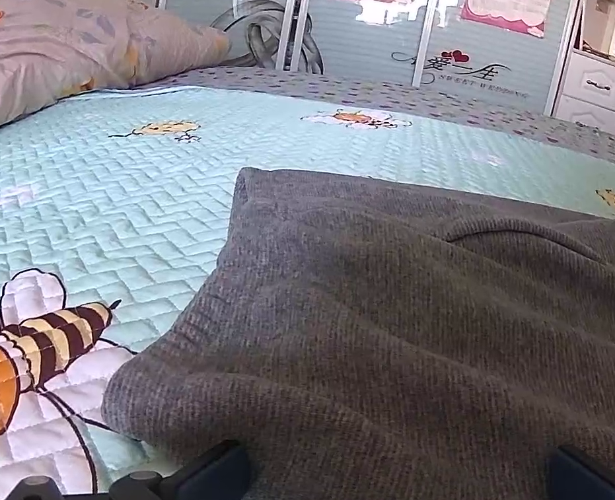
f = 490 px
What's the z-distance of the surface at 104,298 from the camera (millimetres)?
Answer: 234mm from the camera.
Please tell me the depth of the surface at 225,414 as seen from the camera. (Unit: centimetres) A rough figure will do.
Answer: 15cm or so.
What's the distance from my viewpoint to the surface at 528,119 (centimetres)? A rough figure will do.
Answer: Close to 128cm.
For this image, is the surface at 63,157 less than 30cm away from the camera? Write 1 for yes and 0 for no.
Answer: 0
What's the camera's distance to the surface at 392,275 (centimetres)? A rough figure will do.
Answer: It's roughly 22cm from the lens.
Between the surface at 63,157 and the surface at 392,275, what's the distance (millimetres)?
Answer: The distance is about 412mm.
